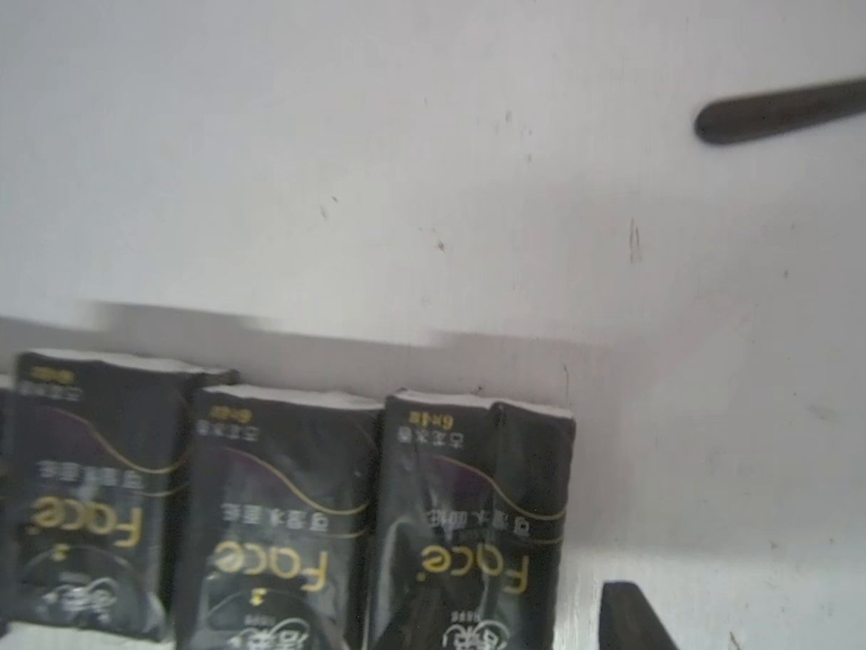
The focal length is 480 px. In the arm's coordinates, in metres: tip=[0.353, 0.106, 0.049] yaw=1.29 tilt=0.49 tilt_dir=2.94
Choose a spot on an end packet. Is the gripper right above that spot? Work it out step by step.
End packet: pixel (481, 535)
Spot straight below the gripper: (502, 573)
Offset right in the picture: about -0.004 m
Offset up in the picture: about 0.008 m
Picture right, in the arm's axes = (cos(yaw), sin(yaw)) = (cos(1.29), sin(1.29)) = (0.277, 0.961)
Picture up, in the arm's axes = (-sin(yaw), cos(yaw)) = (-0.961, 0.277)
Move = offset right * picture right + offset up * picture up = -0.004 * (0.277, 0.961) + 0.008 * (-0.961, 0.277) = (-0.009, -0.002) m
Goal = tip + move = (0.353, 0.106) + (-0.009, -0.002) = (0.344, 0.104) m
Length of the move = sqrt((-0.009)^2 + (-0.002)^2) = 0.009 m
Lined up (within 0.02 m)? 0.009 < 0.02, so yes
